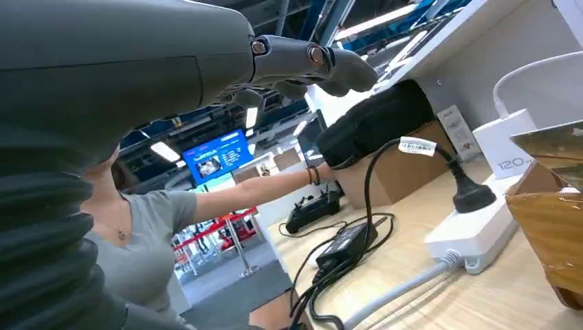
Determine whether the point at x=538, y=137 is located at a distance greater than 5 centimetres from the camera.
yep
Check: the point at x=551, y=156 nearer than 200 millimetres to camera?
yep
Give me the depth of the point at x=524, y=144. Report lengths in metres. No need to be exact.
0.13 metres
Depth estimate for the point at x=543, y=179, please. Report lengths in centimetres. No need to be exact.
17 centimetres
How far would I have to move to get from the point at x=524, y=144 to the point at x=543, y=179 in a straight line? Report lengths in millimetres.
64 millimetres
